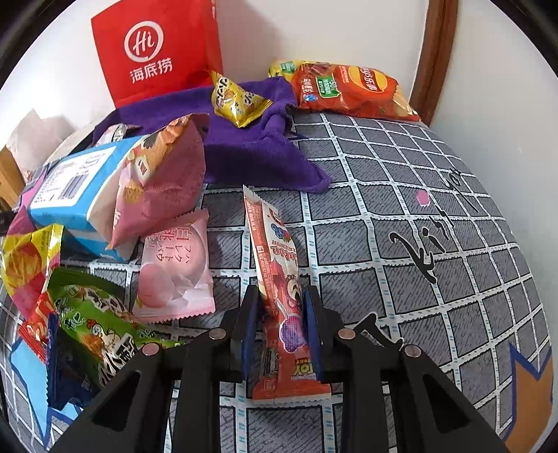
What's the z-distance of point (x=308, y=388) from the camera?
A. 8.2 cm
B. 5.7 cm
A. 8.2 cm

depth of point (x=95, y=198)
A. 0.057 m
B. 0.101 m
B. 0.101 m

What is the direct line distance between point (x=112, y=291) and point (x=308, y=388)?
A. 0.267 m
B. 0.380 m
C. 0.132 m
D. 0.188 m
C. 0.132 m

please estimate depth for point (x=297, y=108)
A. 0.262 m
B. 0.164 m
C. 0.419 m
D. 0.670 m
A. 0.262 m

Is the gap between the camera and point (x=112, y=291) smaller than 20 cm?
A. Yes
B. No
A. Yes

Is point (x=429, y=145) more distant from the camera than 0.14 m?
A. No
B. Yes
B. Yes

